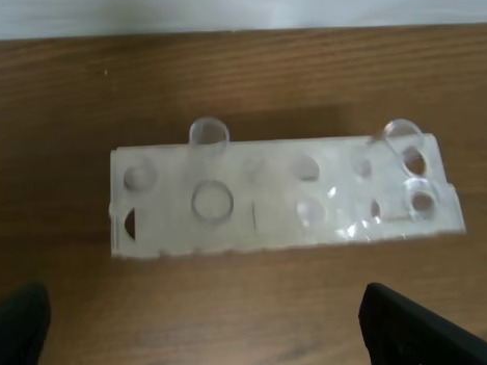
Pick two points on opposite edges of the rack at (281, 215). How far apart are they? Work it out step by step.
Real size: about 18.3 cm
Edge pixels: (110, 192), (443, 168)
Apparent size = sqrt((443 - 110)^2 + (192 - 168)^2) = 334 px
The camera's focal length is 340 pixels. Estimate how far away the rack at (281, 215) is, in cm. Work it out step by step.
Depth = focal length * real size / apparent size = 340 * 18.3 / 334 = 18.6 cm
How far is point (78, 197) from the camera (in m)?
0.259
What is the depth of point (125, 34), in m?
0.299
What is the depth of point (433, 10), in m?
0.304
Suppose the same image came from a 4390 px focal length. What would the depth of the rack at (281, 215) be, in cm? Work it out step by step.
Depth = focal length * real size / apparent size = 4390 * 18.3 / 334 = 240.5 cm
